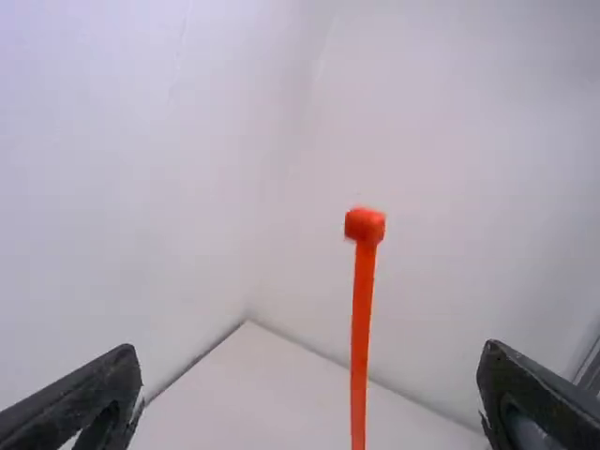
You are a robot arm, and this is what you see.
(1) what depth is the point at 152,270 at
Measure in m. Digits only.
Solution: 0.58
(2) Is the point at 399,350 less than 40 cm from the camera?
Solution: no
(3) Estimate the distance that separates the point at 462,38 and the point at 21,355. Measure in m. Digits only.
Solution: 0.90
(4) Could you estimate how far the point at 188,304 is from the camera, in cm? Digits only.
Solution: 72
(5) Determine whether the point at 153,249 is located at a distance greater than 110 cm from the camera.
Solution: no
